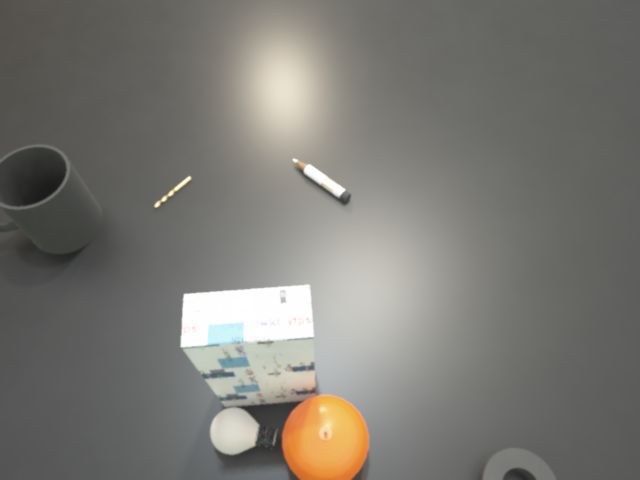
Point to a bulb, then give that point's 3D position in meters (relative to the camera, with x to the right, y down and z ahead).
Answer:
(239, 432), at (-0.068, 0.164, 0.444)

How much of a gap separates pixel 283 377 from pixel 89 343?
0.742ft

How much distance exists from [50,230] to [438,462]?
43.7 cm

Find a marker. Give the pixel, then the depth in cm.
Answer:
(324, 181), 60.5 cm

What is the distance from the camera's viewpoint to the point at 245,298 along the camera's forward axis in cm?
35.2

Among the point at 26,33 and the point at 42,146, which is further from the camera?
the point at 26,33

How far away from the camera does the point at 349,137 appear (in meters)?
0.65

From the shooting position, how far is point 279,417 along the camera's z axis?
48.6cm

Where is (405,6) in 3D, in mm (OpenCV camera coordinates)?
(127, -347, 777)

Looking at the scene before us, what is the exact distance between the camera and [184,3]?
782mm

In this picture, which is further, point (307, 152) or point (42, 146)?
point (307, 152)

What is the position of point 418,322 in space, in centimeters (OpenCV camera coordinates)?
(10.0, 8.4, 53.1)

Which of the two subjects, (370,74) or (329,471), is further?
(370,74)

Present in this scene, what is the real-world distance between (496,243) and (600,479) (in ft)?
0.80

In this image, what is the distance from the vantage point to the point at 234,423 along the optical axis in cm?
44.6

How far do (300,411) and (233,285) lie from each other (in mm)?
169

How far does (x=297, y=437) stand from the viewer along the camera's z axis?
0.42 meters

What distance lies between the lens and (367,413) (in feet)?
1.60

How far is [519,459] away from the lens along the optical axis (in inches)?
17.69
